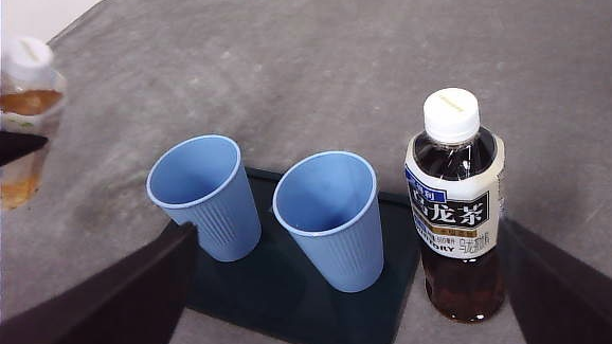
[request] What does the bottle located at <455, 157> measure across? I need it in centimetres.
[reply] 5.5 cm
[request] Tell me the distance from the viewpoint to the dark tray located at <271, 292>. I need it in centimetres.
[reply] 42.9 cm
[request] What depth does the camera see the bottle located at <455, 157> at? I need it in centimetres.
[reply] 27.2 cm
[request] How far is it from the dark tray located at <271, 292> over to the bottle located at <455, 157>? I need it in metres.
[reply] 0.244 m
